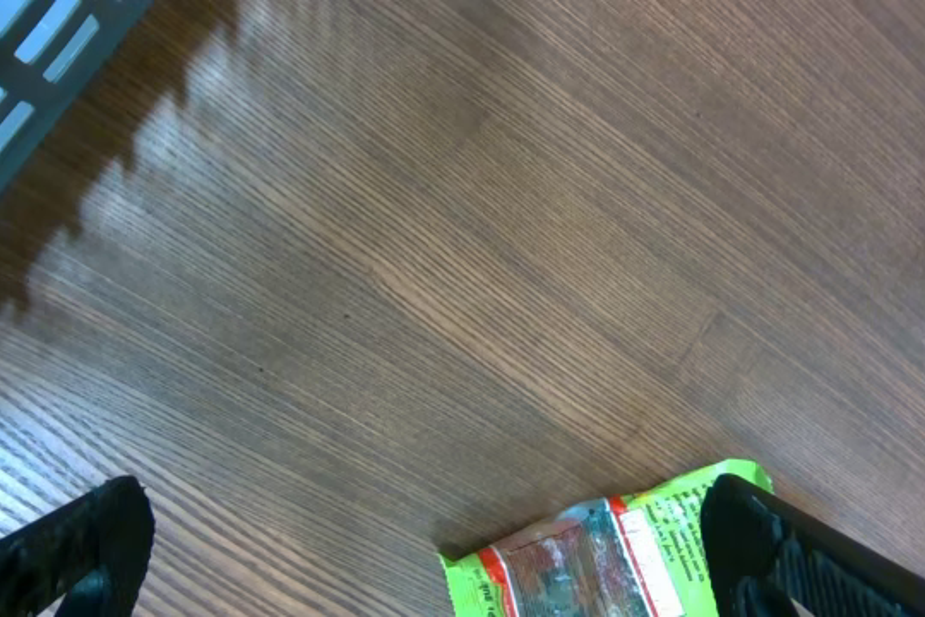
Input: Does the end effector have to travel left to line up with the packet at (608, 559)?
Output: no
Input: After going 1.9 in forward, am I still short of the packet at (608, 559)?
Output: yes
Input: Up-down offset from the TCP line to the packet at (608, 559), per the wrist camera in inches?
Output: down 6.1 in
